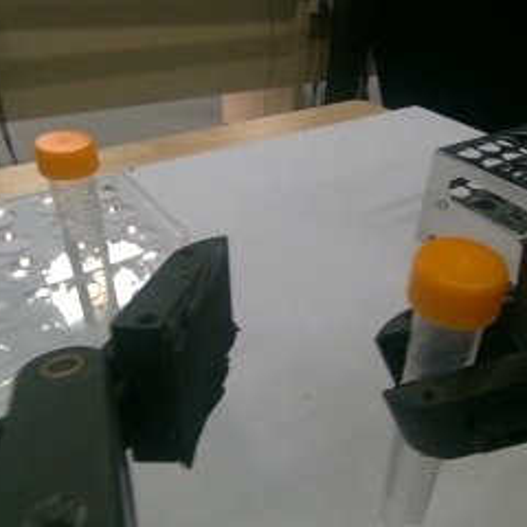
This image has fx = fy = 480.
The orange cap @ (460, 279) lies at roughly 10.2 cm from the camera.
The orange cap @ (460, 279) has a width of 2.0 cm.
